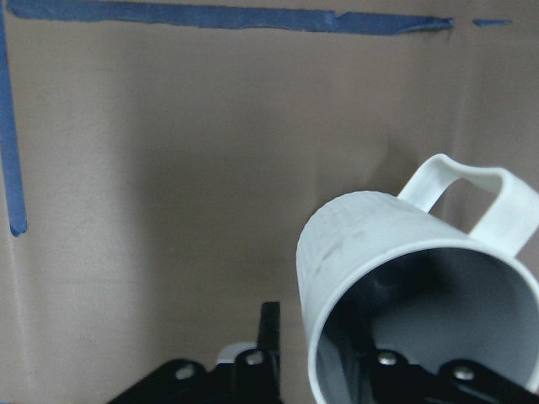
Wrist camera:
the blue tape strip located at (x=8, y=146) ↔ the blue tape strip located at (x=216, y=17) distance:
13.3cm
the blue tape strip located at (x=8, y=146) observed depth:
21.4cm
